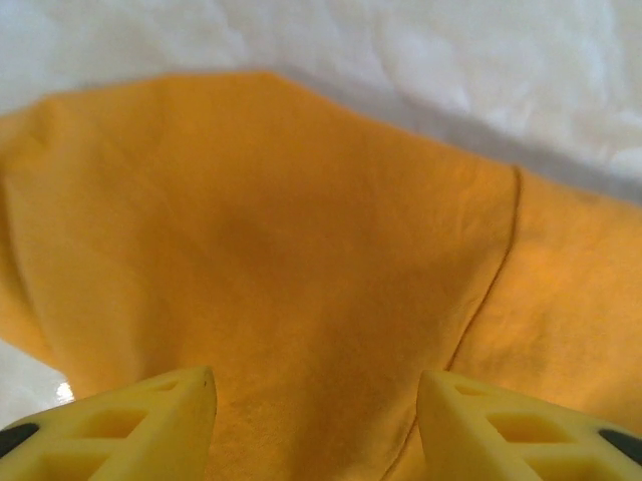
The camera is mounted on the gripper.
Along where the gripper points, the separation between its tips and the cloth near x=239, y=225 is 2 in.
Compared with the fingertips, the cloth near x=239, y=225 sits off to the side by 1 in left.
